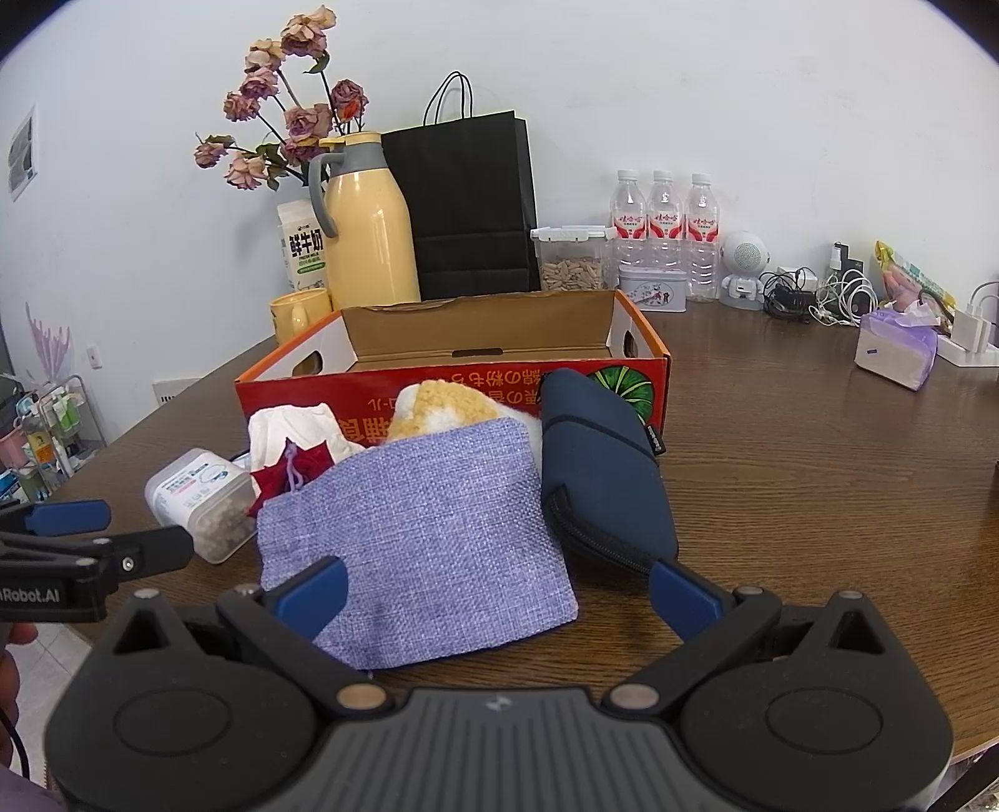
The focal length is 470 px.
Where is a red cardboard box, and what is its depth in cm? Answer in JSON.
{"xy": [497, 345], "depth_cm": 52.6}
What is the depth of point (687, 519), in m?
0.259
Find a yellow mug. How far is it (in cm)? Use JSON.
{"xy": [296, 311], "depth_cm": 58.9}
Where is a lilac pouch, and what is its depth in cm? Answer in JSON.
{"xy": [435, 525], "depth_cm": 19.6}
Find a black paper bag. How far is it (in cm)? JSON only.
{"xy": [462, 173], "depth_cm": 64.4}
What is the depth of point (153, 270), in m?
0.974
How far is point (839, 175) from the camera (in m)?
0.554
